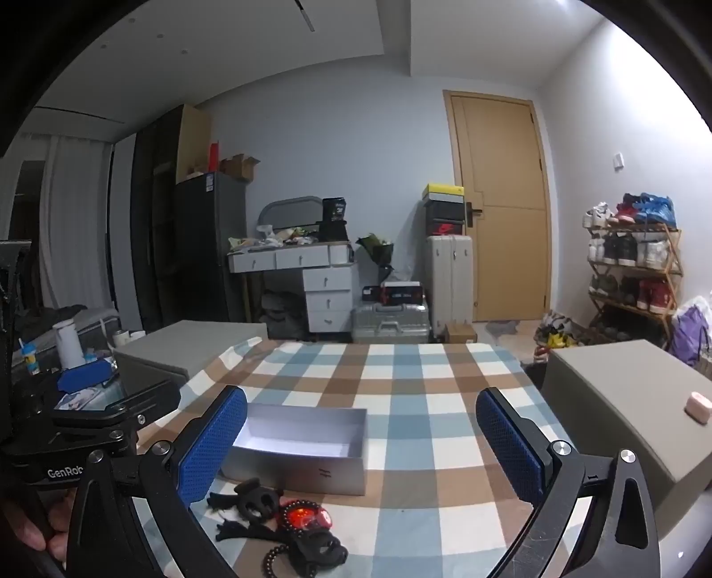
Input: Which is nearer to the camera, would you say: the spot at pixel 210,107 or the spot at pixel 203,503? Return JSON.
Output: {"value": "spot at pixel 203,503"}
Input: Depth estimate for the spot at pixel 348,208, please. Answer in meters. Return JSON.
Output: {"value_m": 2.19}
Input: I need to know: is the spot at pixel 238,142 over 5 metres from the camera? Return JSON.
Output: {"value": false}
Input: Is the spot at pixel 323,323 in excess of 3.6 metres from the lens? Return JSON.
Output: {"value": false}
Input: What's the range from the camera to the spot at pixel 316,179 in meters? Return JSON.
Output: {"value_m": 2.16}
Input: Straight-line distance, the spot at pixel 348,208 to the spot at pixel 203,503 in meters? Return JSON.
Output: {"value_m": 2.24}
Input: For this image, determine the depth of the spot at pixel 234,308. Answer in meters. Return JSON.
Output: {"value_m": 2.07}
